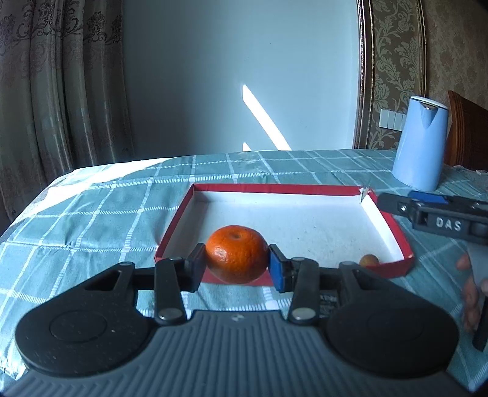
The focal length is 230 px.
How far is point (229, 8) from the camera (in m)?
0.849
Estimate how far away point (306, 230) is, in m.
0.324
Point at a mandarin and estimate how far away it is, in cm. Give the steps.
Position in the image: (238, 256)
Opposite edges: (206, 254), (268, 254)
Size in the image = 268 - 206 = 62 px
True size ~ 3.6 cm
Depth = focal length * true size / size in the image = 230 * 3.6 / 62 = 13.4 cm
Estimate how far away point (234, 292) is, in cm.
23.3
